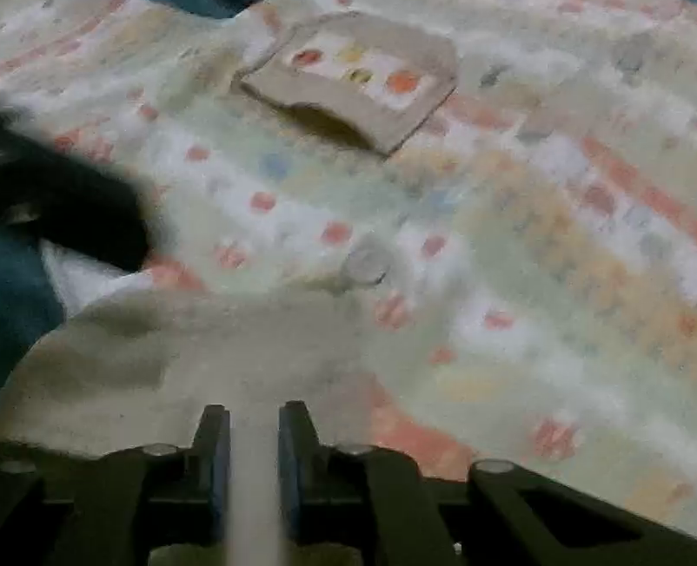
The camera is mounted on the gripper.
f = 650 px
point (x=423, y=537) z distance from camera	7 centimeters
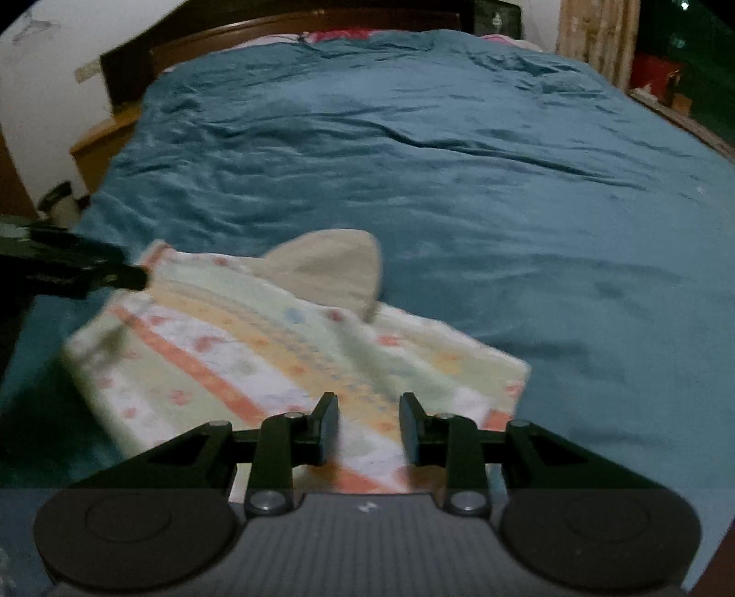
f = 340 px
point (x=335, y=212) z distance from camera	32 centimeters
